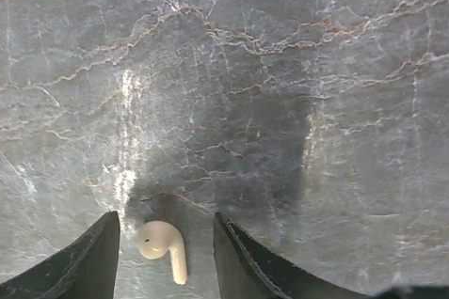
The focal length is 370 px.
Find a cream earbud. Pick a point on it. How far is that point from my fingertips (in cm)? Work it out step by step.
Where the fingertips would meet: at (166, 222), depth ≈ 14.9 cm
Cream earbud: at (159, 236), depth ≈ 15.5 cm
Forward = object depth - fingertip depth = 15.5 - 14.9 = 0.6 cm
Right of the fingertips ≈ -0.3 cm
Down from the fingertips ≈ 0.7 cm
Straight-line distance = sqrt(forward^2 + right^2 + down^2) = sqrt(0.6^2 + (-0.3)^2 + 0.7^2) = 1.0 cm
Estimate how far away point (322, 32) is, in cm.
12.6
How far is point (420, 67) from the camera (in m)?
0.122
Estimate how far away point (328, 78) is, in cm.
12.9
